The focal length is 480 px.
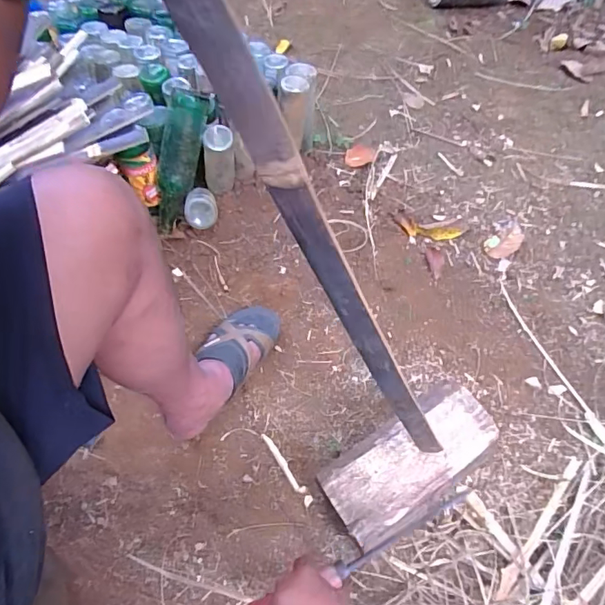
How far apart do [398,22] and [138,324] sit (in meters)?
1.451

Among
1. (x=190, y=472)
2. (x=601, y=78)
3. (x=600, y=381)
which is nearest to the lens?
(x=190, y=472)

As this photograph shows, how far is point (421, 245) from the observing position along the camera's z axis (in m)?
1.037

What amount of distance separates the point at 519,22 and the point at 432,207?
0.973 metres

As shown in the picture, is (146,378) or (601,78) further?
(601,78)

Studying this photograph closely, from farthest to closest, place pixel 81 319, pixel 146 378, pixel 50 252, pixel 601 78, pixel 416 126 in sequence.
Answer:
pixel 601 78
pixel 416 126
pixel 146 378
pixel 81 319
pixel 50 252

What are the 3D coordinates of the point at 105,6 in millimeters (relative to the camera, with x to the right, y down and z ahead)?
(-465, -693, 1181)

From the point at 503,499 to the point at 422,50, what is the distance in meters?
1.276

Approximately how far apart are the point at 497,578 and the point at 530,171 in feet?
2.993

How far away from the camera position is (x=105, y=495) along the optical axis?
2.455 feet

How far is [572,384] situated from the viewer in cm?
87.9

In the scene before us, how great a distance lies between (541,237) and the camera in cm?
107.3

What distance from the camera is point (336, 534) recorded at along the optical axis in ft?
2.408

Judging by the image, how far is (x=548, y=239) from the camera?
1073mm

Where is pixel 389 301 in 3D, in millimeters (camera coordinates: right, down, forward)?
(171, 0, 962)

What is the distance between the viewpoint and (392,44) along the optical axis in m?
1.474

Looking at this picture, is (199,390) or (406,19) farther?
(406,19)

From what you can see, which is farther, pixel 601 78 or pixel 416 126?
pixel 601 78

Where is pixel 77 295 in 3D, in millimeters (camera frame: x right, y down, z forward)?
(-210, -5, 447)

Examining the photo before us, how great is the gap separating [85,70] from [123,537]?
0.935 m

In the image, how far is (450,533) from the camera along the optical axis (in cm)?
72.1

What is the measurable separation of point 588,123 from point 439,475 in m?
1.106

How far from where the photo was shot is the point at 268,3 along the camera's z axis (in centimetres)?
155.9
